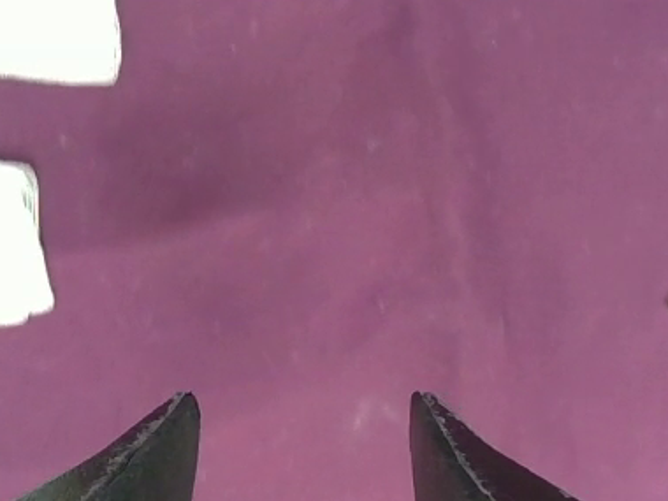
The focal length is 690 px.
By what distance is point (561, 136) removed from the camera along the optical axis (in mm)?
215

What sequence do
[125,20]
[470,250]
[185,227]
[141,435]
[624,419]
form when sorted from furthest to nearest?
[624,419] → [470,250] → [185,227] → [125,20] → [141,435]

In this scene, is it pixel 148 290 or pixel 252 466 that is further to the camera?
pixel 252 466

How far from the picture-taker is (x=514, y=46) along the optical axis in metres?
0.197

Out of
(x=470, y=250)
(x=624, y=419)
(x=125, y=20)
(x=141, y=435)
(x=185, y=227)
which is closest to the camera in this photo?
(x=141, y=435)

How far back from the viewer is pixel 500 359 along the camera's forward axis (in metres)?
0.251

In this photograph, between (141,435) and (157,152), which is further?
(157,152)

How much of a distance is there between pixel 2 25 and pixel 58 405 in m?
0.111

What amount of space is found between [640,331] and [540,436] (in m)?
0.059

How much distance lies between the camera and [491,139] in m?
0.208

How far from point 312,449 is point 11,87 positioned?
0.502 feet

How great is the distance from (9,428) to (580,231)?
0.642 ft

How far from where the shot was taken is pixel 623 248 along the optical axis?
0.244 meters

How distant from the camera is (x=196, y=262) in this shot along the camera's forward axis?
0.653 feet

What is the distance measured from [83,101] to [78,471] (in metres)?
0.103

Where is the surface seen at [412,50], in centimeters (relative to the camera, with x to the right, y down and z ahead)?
(2.1, -5.4, 18.9)

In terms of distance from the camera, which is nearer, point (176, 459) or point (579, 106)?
point (176, 459)

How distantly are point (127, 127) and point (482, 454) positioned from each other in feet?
0.400

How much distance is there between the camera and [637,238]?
24.4 centimetres

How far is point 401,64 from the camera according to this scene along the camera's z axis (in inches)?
7.47

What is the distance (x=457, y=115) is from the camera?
202mm

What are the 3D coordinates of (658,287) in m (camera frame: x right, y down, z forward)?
(0.124, 0.014, 0.258)

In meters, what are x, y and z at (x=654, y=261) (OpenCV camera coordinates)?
(0.119, 0.004, 0.251)
